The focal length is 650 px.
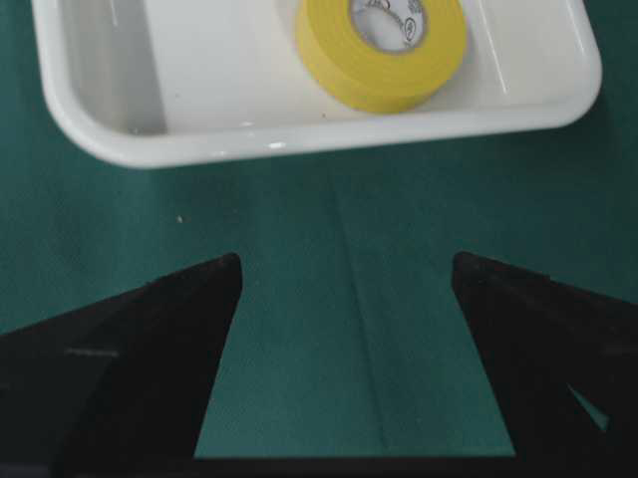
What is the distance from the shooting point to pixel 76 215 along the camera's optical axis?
24.8cm

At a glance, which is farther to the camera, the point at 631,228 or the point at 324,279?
the point at 631,228

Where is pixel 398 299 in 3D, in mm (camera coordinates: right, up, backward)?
(35, -21, -273)

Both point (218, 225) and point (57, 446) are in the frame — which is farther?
point (218, 225)

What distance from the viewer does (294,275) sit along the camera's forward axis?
10.39 inches

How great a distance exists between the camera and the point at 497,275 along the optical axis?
12.8cm

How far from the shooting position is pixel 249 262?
0.260 metres

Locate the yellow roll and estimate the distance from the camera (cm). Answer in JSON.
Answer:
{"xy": [379, 84], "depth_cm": 27.2}

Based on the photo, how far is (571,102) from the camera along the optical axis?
10.60 inches

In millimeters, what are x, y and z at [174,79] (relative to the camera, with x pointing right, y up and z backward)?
(-58, 71, -270)

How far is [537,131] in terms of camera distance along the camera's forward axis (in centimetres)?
31.4

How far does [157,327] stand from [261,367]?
154 mm

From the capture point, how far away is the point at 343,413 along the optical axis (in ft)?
0.835

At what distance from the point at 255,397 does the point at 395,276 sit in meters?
0.078

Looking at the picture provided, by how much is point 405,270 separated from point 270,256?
59 mm

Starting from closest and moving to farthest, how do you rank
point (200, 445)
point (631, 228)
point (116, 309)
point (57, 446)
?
point (57, 446), point (116, 309), point (200, 445), point (631, 228)

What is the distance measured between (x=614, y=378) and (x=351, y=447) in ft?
0.592

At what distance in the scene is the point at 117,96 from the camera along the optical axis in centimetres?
26.0
